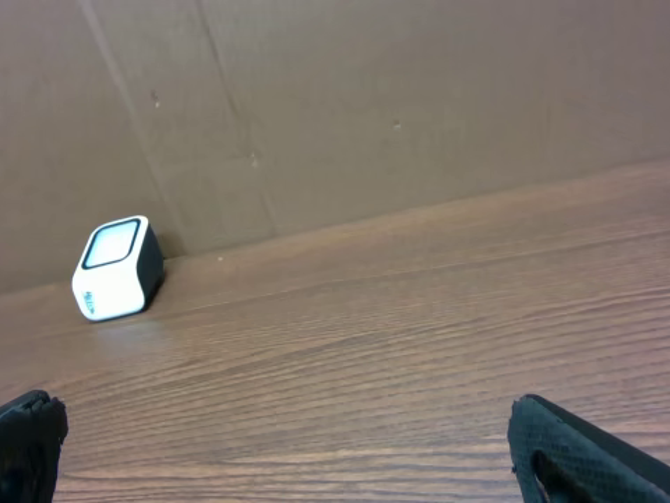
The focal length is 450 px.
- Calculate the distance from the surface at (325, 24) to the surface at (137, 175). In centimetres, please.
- Close to 32.9 centimetres.
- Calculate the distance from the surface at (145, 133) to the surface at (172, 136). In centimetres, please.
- Close to 3.8 centimetres.
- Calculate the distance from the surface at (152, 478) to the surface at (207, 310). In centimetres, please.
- Close to 21.8 centimetres.
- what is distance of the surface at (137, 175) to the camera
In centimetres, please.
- Maybe 62.5 centimetres.
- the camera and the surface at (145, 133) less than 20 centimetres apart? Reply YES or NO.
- NO
